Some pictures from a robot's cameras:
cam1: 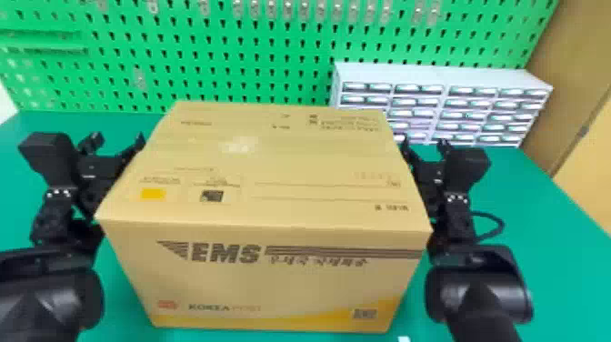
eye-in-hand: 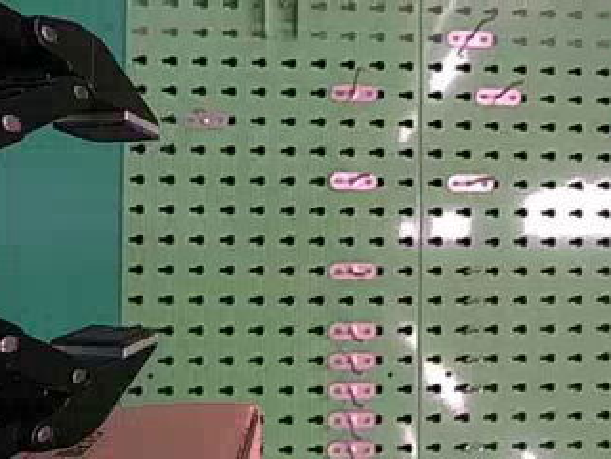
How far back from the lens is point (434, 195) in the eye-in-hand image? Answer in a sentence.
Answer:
The z-distance from the camera to point (434, 195) in the eye-in-hand image is 29.8 inches.
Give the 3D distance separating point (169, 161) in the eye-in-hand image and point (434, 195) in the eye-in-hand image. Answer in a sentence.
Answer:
The distance from point (169, 161) in the eye-in-hand image to point (434, 195) in the eye-in-hand image is 19.5 inches.
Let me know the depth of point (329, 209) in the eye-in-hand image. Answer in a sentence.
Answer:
From the lens, point (329, 209) in the eye-in-hand image is about 30.0 inches away.
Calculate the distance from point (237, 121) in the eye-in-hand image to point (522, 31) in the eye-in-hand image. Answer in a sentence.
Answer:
Measured point to point, point (237, 121) in the eye-in-hand image and point (522, 31) in the eye-in-hand image are 22.3 inches apart.
